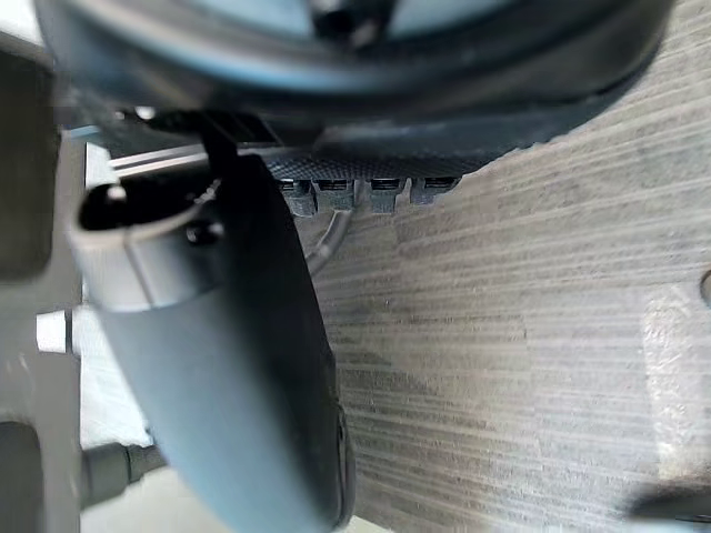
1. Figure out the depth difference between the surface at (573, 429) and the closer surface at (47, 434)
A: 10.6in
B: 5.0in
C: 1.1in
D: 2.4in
A
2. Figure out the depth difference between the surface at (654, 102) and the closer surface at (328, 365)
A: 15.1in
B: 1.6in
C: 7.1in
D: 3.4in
A
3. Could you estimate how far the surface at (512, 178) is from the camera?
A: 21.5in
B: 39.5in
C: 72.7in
A
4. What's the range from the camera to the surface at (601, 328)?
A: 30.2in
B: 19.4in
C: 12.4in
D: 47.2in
B
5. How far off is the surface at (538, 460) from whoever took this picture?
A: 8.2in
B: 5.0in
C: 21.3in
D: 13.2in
C
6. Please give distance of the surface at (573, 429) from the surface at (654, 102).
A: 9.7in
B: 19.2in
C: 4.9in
B
